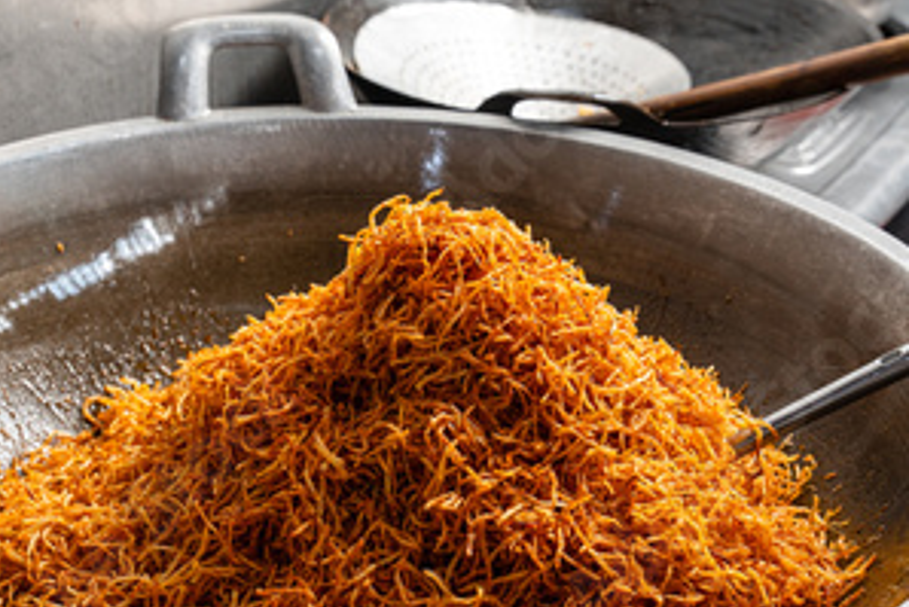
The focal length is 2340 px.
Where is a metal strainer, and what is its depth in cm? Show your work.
Position in the image: (507, 56)
Edge pixels: (355, 44), (687, 71)
Apparent size = sqrt((687 - 355)**2 + (71 - 44)**2) = 333 px
Actual size ~ 29.5 cm
Depth = focal length * actual size / apparent size = 2340 * 29.5 / 333 = 207.3 cm
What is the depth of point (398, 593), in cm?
144.0
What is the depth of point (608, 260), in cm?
169.9
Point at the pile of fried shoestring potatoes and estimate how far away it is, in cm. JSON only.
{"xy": [391, 520], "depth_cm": 146.9}
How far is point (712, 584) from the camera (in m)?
1.468
